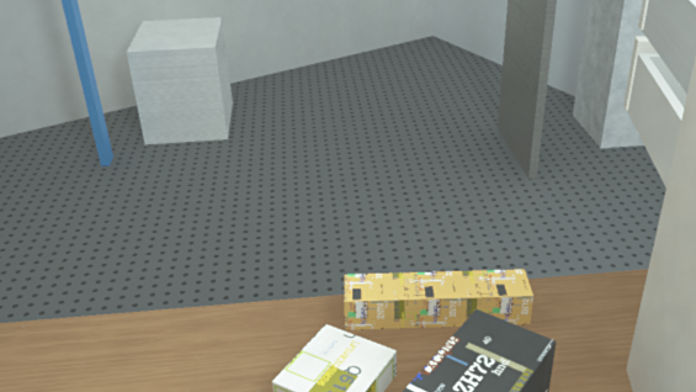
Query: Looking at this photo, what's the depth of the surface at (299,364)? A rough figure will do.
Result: about 619 millimetres
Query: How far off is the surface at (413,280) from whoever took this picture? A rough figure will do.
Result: about 703 millimetres
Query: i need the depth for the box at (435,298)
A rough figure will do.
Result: about 679 millimetres
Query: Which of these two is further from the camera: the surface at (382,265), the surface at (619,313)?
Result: the surface at (382,265)
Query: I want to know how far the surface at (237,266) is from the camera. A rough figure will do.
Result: about 2379 millimetres
